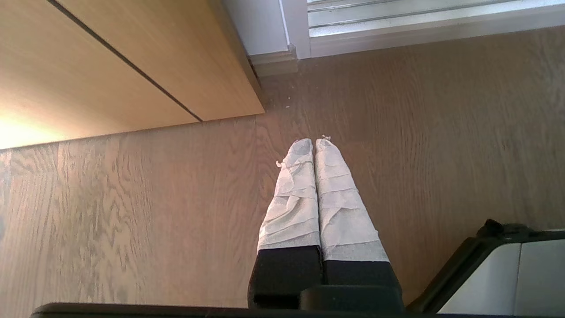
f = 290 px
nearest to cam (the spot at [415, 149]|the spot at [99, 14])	The spot at [99, 14].
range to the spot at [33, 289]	684 millimeters.
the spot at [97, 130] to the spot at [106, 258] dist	300 millimeters.
